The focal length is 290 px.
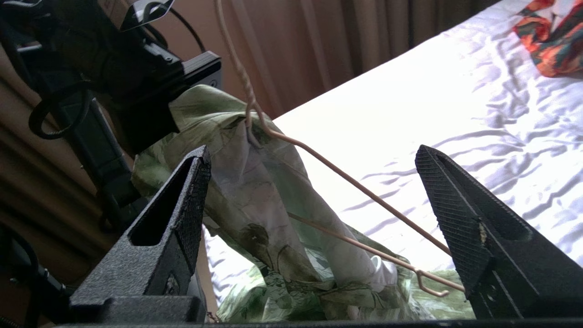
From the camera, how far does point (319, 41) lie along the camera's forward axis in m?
1.66

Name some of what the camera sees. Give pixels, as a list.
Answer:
- hanger [375,197]

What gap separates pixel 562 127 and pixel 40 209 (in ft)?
6.25

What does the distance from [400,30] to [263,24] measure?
73.1 cm

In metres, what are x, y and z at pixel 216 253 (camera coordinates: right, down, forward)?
(-0.177, 0.203, 0.673)

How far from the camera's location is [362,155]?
2.357ft

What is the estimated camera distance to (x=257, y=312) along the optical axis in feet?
1.72

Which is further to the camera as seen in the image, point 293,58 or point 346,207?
point 293,58

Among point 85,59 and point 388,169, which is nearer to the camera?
point 85,59

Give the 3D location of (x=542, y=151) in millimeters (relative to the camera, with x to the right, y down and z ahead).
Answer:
(494, -26, 578)

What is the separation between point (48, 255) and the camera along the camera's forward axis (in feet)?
4.94

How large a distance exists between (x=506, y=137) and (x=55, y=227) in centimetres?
185.3

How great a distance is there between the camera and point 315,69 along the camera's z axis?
1755 mm

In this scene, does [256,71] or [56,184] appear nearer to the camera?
[56,184]

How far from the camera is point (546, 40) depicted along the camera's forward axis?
0.73m

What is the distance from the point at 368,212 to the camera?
58.3 centimetres

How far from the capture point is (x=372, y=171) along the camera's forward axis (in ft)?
2.20

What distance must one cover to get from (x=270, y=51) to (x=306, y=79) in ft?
0.94
